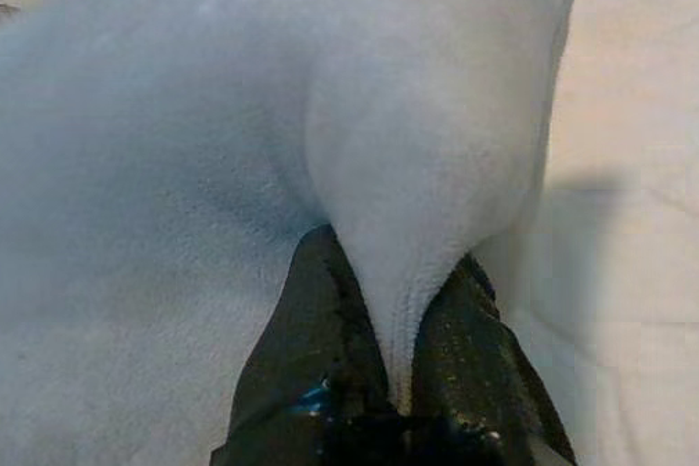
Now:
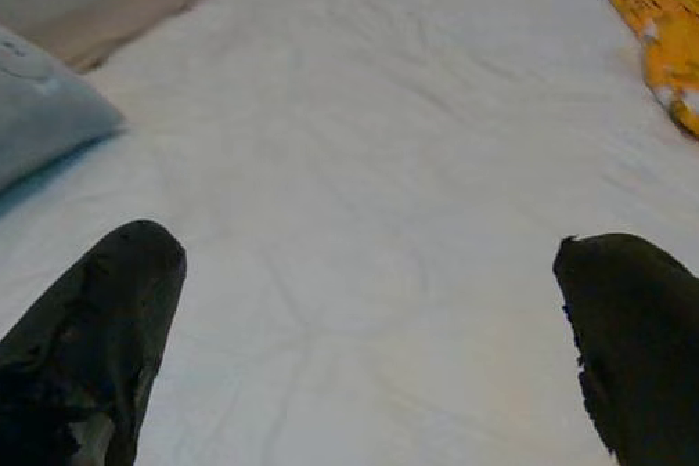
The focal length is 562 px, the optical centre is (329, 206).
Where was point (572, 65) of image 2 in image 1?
out of view
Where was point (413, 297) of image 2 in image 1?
out of view
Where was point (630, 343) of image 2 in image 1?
on the gripper
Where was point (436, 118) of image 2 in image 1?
out of view
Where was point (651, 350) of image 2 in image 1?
on the gripper
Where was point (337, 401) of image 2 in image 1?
out of view
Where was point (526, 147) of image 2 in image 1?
out of view
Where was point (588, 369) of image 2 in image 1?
on the gripper
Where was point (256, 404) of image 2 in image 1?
out of view
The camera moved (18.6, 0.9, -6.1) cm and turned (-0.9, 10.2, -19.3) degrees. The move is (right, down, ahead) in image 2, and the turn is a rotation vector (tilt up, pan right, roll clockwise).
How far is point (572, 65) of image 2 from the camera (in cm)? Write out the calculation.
Match in image 1: out of view, so can't triangulate
Depth by eye ≈ 69.1 cm
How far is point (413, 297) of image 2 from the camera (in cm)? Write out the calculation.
Match in image 1: out of view, so can't triangulate
Depth by eye ≈ 37.9 cm
